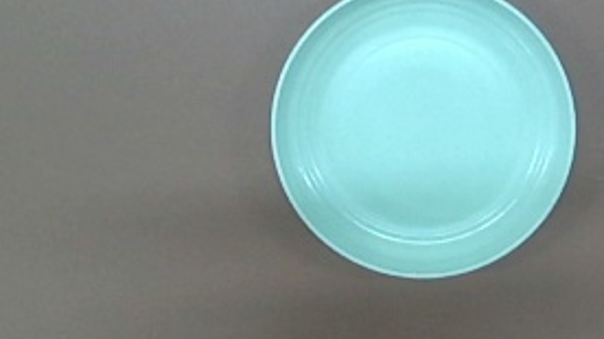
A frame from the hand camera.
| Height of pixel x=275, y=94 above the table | 2.7 cm. |
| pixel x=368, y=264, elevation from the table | 2.5 cm. |
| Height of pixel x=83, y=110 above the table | 0.0 cm. |
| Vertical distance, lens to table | 57.1 cm. |
